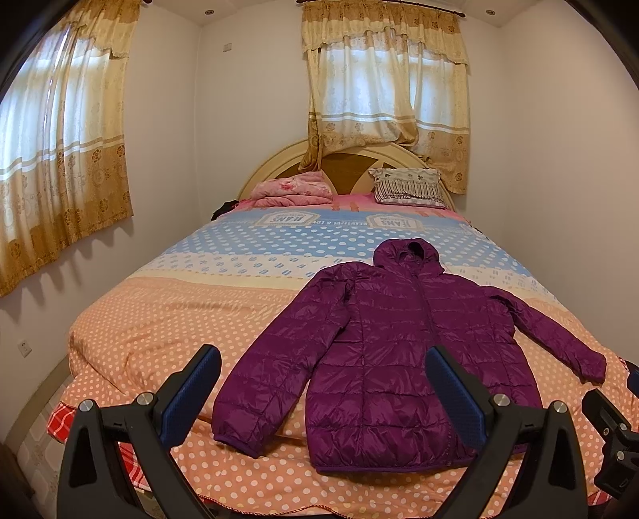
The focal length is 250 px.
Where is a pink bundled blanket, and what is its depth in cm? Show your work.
Pixel: (307, 188)
Edge pixels: (252, 191), (330, 187)
Apparent size = √((330 - 252)² + (191 - 187)²) = 78 px
Physical size ≈ 53.8 cm
Distance = focal length × physical size / apparent size = 250 × 53.8 / 78 = 172.4 cm
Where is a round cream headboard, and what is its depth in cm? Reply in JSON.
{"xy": [344, 168], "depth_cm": 186.2}
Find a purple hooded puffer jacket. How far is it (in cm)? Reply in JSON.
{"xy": [358, 332], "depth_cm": 45.6}
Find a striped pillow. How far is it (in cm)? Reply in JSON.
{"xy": [402, 186], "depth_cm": 166.5}
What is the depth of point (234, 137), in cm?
188.5
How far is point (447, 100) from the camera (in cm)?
146.9
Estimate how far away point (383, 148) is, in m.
1.739
